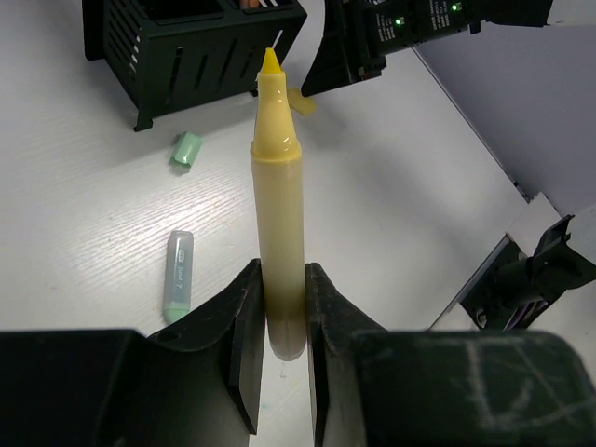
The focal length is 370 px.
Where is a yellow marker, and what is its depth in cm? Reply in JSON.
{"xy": [276, 153], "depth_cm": 10.0}
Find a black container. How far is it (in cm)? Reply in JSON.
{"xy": [179, 55], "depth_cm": 32.6}
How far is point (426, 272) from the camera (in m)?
0.507
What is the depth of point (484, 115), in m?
0.744
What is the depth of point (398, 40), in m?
0.409
